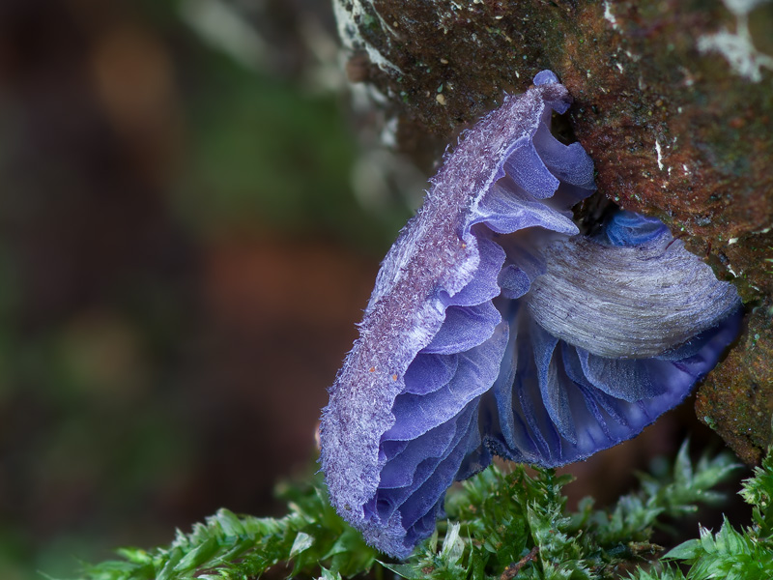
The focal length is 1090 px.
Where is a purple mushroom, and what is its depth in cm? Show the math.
Pixel: (510, 330)
Opposite edges: (340, 511), (622, 214)
Size in pixels = √((622 - 340)² + (511 - 214)²) = 410 px
Actual size ≈ 1.9 cm
Distance = focal length · actual size / size in pixels = 1090 · 1.9 / 410 = 5.1 cm
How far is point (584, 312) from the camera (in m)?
0.051
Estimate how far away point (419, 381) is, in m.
0.047
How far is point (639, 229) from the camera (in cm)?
5.1
